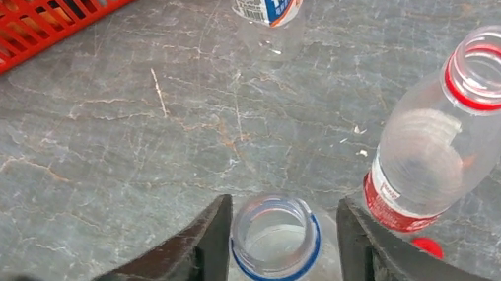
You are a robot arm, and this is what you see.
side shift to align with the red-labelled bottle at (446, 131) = 76 mm to the right
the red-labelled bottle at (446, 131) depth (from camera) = 181 mm
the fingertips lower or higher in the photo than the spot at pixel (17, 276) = higher
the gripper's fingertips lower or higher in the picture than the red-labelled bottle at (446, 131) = lower
